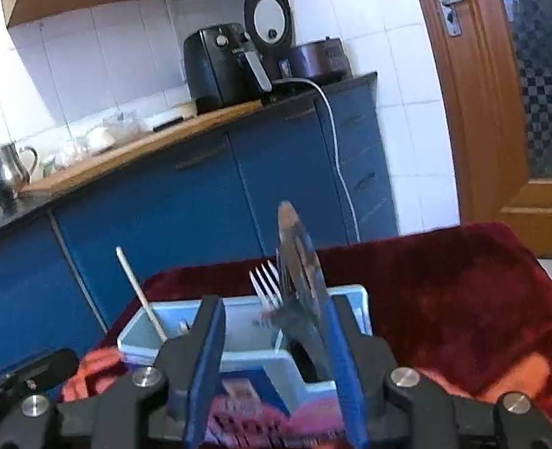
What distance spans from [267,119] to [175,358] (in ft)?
3.218

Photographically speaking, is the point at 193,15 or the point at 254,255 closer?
the point at 254,255

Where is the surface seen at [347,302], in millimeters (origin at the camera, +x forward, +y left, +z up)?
(114, -22, -24)

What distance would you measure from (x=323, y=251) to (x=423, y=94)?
1028 mm

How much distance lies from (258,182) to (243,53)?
433mm

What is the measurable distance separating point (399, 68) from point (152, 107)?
3.063 ft

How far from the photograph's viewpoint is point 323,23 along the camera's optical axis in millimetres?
1411

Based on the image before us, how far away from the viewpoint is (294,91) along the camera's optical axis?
1151mm

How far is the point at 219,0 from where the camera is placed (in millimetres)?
1437

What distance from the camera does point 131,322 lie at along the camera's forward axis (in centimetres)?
30.3

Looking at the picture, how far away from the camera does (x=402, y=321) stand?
1.220ft

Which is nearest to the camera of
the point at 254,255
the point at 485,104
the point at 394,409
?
the point at 394,409

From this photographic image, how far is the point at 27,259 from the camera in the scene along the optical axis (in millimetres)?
589

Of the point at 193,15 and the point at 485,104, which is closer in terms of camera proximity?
the point at 485,104

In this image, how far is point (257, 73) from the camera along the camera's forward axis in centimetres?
110.9

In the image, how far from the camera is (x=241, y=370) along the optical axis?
227mm

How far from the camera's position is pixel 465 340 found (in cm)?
31.6

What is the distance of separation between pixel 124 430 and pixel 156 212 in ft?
2.504

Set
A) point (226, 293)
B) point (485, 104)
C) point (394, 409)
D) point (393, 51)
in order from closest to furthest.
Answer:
point (394, 409), point (226, 293), point (485, 104), point (393, 51)

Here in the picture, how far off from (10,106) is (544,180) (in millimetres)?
1793

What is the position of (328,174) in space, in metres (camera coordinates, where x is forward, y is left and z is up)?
(1.230, -0.171, 0.161)

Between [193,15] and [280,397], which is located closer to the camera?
[280,397]

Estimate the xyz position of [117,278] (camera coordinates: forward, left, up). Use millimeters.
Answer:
(730, 323, -113)
